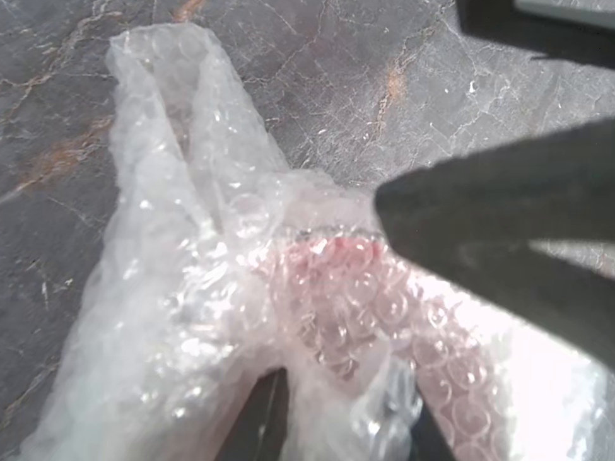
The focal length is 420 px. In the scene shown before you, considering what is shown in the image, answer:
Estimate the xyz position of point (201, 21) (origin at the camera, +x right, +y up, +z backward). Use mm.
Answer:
(-50, 93, -192)

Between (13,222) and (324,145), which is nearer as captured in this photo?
(13,222)

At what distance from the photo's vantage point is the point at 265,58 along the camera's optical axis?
20.1 cm

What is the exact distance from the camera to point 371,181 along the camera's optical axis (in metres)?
0.209

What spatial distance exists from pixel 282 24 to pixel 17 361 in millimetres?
170

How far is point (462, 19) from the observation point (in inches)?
4.05

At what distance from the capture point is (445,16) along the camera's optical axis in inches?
9.71

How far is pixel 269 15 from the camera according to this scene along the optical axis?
205 millimetres

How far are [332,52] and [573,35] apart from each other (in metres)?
0.137

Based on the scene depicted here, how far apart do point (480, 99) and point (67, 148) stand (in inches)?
8.55

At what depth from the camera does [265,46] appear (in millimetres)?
202

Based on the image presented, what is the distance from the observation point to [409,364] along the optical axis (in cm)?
9.8

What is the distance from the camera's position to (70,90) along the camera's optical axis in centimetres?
17.0

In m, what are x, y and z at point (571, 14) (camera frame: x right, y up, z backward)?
(0.065, 0.049, -0.094)

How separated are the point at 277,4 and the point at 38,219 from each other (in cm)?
14.2

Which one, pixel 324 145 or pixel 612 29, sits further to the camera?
pixel 324 145
